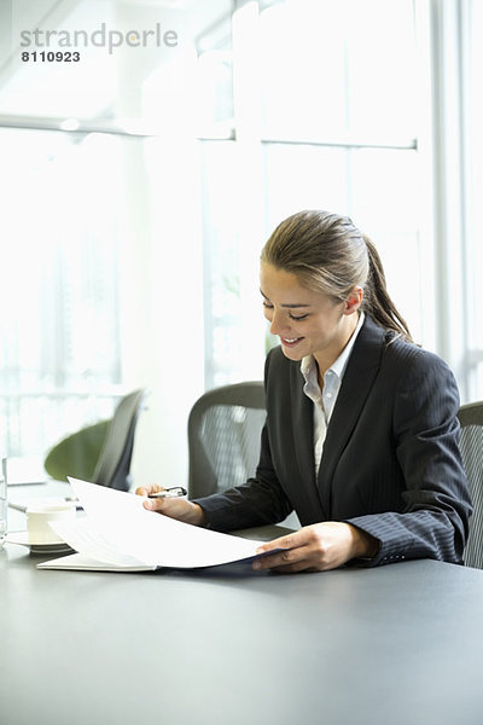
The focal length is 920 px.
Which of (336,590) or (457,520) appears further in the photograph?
(457,520)

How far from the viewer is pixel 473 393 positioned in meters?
4.82

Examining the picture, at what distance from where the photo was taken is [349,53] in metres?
4.78

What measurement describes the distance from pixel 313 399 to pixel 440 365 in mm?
285

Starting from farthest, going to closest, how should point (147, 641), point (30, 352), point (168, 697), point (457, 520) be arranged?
point (30, 352)
point (457, 520)
point (147, 641)
point (168, 697)

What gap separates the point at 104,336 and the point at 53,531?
276 centimetres

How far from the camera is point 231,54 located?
14.9ft

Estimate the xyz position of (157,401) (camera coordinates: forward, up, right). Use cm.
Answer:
(441, -19, -40)

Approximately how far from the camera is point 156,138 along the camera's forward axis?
14.5 ft

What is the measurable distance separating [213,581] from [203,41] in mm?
3662

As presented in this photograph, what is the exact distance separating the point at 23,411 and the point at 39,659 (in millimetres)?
3264

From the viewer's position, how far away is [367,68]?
4.83 m

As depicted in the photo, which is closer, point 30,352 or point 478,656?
point 478,656

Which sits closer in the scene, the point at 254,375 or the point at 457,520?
the point at 457,520

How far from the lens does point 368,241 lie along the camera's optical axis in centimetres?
193

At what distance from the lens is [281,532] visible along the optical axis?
1811mm

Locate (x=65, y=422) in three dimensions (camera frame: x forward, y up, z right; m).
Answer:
(4.29, -0.28, -0.81)

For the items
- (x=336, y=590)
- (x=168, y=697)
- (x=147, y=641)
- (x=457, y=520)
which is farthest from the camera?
(x=457, y=520)

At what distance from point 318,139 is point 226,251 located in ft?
2.54

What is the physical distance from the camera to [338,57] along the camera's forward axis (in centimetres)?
476

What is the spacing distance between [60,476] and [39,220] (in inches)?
46.6

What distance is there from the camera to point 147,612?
4.03 feet

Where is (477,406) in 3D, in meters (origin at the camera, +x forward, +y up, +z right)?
(1.80, -0.09, 0.46)
